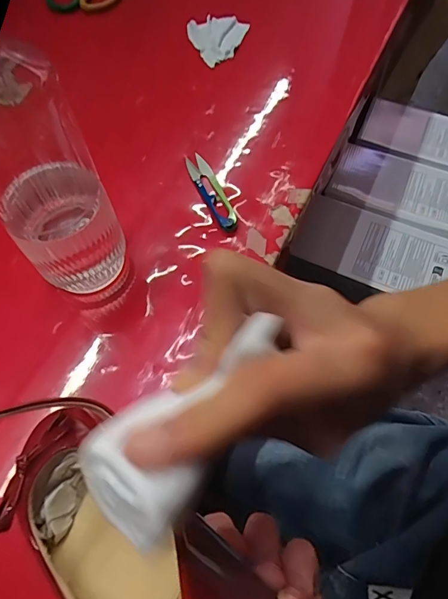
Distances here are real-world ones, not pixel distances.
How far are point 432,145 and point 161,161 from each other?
475 millimetres

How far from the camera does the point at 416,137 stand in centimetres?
68.9

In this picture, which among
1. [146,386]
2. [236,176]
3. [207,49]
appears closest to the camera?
[146,386]

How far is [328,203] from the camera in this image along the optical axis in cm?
62.1

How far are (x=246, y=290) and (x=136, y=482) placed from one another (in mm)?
75

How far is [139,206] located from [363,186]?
453 mm

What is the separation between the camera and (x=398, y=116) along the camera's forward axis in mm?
685

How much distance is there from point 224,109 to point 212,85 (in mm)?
34

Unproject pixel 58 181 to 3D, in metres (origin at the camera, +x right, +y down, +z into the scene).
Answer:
(-0.120, -0.086, 0.300)

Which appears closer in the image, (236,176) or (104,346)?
(104,346)

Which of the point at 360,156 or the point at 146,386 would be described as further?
the point at 360,156

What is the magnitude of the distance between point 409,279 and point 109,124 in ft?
1.40

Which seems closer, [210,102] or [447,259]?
[210,102]

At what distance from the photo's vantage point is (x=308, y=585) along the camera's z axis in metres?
0.19

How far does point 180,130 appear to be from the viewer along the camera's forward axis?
0.43 meters

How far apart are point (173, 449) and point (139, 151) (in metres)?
0.36

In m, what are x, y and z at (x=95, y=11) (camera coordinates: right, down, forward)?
(-0.160, -0.357, 0.504)

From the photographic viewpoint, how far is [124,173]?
40.3 centimetres

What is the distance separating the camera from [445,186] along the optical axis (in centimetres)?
61.4

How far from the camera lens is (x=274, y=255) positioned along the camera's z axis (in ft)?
1.21

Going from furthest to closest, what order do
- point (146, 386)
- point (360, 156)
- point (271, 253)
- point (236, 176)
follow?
1. point (360, 156)
2. point (236, 176)
3. point (271, 253)
4. point (146, 386)

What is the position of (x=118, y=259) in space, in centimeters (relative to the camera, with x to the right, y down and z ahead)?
(-9.1, -3.4, 35.4)

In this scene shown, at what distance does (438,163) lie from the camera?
2.093 feet
